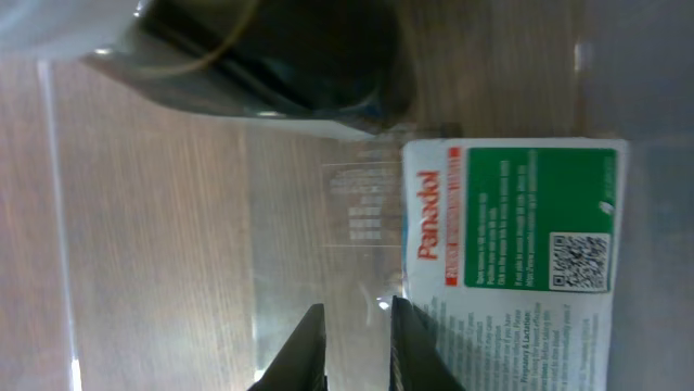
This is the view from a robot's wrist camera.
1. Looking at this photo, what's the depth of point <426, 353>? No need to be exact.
Estimated at 7 cm.
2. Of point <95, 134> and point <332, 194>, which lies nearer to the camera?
Point <332, 194> is closer.
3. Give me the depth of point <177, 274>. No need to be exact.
15 cm from the camera.
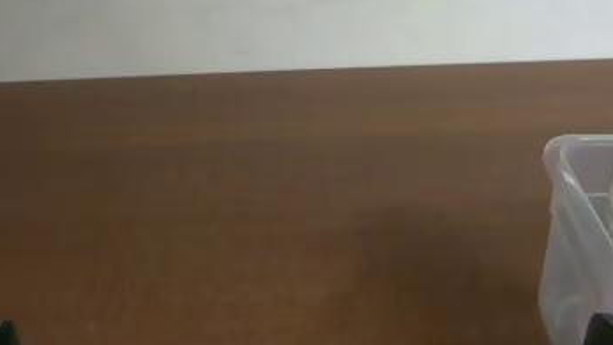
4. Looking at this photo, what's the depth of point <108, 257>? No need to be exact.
Estimated at 38 cm.
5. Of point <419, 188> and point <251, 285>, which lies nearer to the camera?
Point <251, 285> is closer.
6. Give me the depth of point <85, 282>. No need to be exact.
36 cm from the camera.
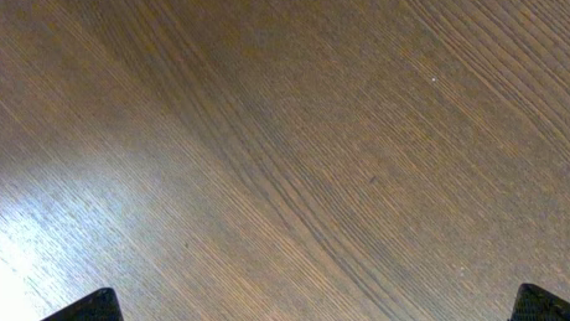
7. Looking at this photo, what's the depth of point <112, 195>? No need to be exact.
Estimated at 33 cm.
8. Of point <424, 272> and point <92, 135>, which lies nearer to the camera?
Point <424, 272> is closer.
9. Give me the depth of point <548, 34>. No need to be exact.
25 cm from the camera.
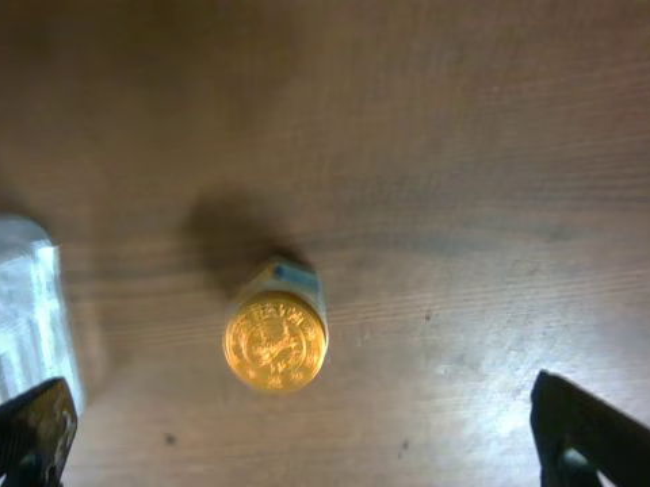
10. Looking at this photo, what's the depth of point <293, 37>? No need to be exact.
Estimated at 19 cm.
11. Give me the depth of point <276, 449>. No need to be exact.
24 cm from the camera.
